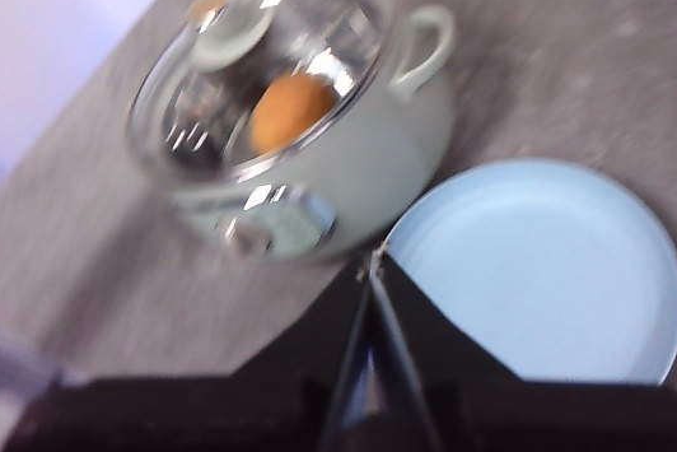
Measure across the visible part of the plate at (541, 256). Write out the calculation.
Actual span ~ 18.6 cm
Edges: (445, 181), (672, 361)
Span in the image = sqrt((672 - 445)**2 + (361 - 181)**2) = 290 px
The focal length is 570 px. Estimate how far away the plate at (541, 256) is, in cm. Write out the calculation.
Depth = focal length * actual span / span in the image = 570 * 18.6 / 290 = 36.6 cm
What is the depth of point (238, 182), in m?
0.372
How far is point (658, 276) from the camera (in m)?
0.344
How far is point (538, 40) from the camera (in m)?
0.516
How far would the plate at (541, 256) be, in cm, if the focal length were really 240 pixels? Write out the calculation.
Depth = focal length * actual span / span in the image = 240 * 18.6 / 290 = 15.4 cm
